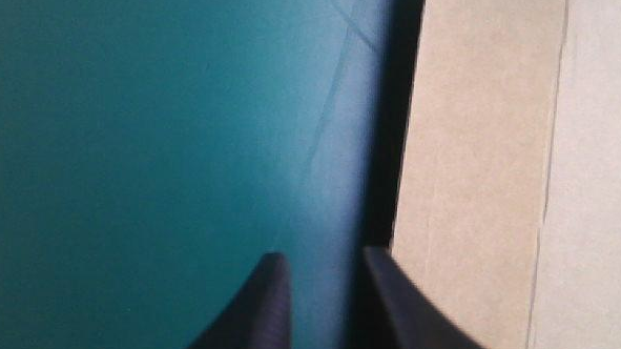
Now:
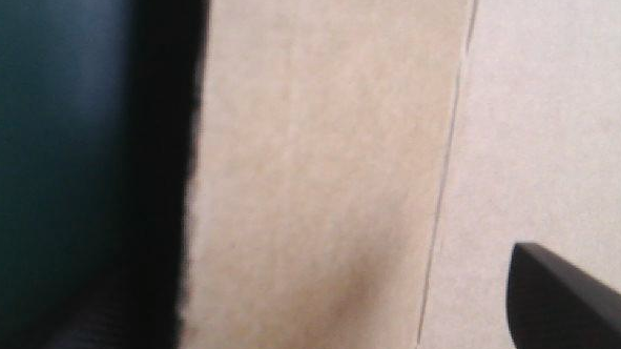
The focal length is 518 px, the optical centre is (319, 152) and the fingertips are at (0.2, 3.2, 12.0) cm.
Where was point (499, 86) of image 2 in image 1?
[569, 246]
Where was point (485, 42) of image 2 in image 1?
[556, 219]
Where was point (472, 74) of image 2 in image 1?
[548, 236]
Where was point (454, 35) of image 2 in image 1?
[531, 214]
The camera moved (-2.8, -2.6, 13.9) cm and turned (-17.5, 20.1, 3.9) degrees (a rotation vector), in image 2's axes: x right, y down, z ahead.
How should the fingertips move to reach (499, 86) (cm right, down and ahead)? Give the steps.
Same point in image 1: (569, 246)
Lens distortion: small
Without the rotation = (569, 246) rotated by (17.5, -20.1, -3.9) degrees = (369, 74)
Shift in x = 369 - 499 = -130 px
Pixels from centre = 369 - 319 = 50 px
Depth = (focal length * move right - pixels from centre * move ahead) / shift = (518 * (-2.8) - 50 * 13.9) / (-130) = (-1450.4 - 695) / (-130) = -2145.4 / (-130) = 16.5 cm
Right of the camera = (x - centre x) * depth / focal length = (499 - 319) * 16.5 / 518 = 5.7 cm
Down from the camera = (y - centre y) * depth / focal length = (86 - 152) * 16.5 / 518 = -2.1 cm
From the fingertips = (right, down, depth) - fingertips = (5.7, -2.1, 16.5) - (0.2, 3.2, 12.0) = (5.5, -5.3, 4.5) cm
If I closed now, would that point be between the fingertips? no
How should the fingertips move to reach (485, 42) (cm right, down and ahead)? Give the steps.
Same point in image 1: (556, 219)
Lens distortion: small
Without the rotation = (556, 219) rotated by (17.5, -20.1, -3.9) degrees = (358, 50)
Shift in x = 358 - 485 = -127 px
Pixels from centre = 358 - 319 = 39 px
Depth = (focal length * move right - pixels from centre * move ahead) / shift = (518 * (-2.8) - 39 * 13.9) / (-127) = (-1450.4 - 542.1) / (-127) = -1992.5 / (-127) = 15.7 cm
Right of the camera = (x - centre x) * depth / focal length = (485 - 319) * 15.7 / 518 = 5.0 cm
Down from the camera = (y - centre y) * depth / focal length = (42 - 152) * 15.7 / 518 = -3.3 cm
From the fingertips = (right, down, depth) - fingertips = (5.0, -3.3, 15.7) - (0.2, 3.2, 12.0) = (4.8, -6.5, 3.7) cm
If I closed now, would that point be between the fingertips? no
